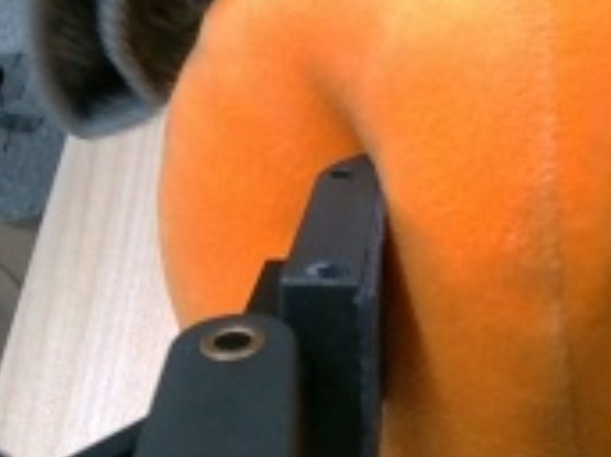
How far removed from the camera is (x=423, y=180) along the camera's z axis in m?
0.09

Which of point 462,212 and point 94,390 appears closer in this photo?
point 462,212

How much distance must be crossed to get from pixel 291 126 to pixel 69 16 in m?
0.06

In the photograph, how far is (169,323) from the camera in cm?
22.7

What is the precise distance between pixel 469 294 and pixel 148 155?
0.678 feet

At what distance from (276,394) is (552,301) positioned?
0.110 ft

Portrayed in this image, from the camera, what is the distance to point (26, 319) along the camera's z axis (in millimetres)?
235

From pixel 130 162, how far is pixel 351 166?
188 millimetres

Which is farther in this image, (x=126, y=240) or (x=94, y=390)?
(x=126, y=240)

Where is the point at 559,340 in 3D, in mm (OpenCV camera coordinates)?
(28, 12, 82)

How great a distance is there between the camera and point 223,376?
0.07m

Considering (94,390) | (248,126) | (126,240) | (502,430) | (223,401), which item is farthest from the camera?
(126,240)

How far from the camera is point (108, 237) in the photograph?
252mm

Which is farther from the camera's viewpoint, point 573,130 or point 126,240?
point 126,240

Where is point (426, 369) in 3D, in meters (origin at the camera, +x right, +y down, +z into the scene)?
(0.014, 0.016, 0.090)

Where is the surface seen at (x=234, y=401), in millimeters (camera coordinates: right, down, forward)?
(-5, 14, 65)

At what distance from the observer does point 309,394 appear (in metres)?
0.08

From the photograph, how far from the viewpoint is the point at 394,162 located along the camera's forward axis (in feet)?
0.29

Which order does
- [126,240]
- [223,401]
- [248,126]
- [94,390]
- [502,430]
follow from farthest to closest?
[126,240] > [94,390] > [248,126] > [502,430] > [223,401]

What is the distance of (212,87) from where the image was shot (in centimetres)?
11.1

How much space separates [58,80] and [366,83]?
0.265 feet

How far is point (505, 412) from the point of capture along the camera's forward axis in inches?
3.38

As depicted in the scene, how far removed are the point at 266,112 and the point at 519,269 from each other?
0.138 ft
